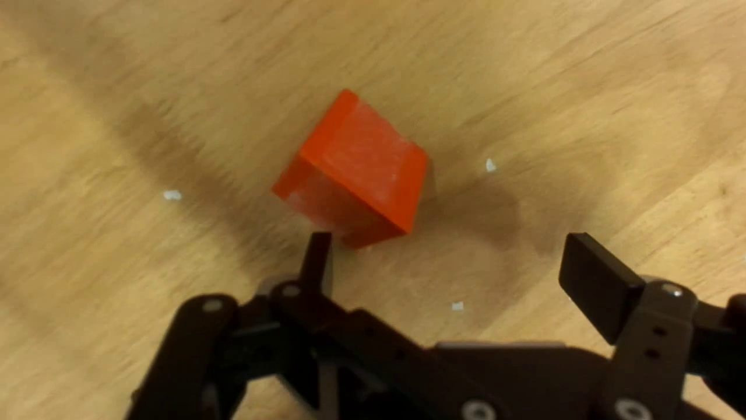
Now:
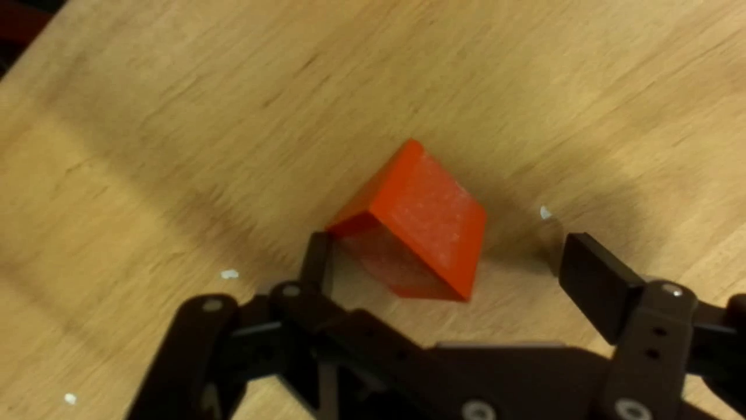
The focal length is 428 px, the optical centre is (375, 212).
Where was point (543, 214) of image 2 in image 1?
[488, 167]
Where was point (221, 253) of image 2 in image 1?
[164, 172]
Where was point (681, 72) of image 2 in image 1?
[626, 43]
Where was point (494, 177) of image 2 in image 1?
[445, 124]
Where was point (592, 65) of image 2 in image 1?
[546, 24]
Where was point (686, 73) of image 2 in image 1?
[630, 44]
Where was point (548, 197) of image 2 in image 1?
[494, 150]
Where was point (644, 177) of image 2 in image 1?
[584, 141]
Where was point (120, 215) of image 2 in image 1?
[59, 119]
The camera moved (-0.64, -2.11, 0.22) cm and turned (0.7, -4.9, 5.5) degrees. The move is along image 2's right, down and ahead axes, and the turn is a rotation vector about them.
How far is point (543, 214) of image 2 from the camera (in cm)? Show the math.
Match in image 1: (488, 167)
Lens distortion: small
Corrected for the turn = (488, 167) rotated by (-0.7, 4.9, -5.5) degrees = (523, 158)
Shift in y = 158 - 214 = -56 px
Pixels from centre = 158 - 212 = -54 px
Depth = (focal length * move down - pixels from centre * move ahead) / shift = (428 * (-2.11) - (-54) * 0.22) / (-56) = (-903.08 - (-11.88)) / (-56) = -891.2 / (-56) = 15.9 cm
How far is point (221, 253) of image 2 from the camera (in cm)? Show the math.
Match in image 1: (164, 172)
Lens distortion: small
Corrected for the turn = (164, 172) rotated by (-0.7, 4.9, -5.5) degrees = (205, 197)
Shift in y = 197 - 253 = -56 px
Pixels from centre = 197 - 212 = -15 px
Depth = (focal length * move down - pixels from centre * move ahead) / shift = (428 * (-2.11) - (-15) * 0.22) / (-56) = (-903.08 - (-3.3)) / (-56) = -899.78 / (-56) = 16.1 cm
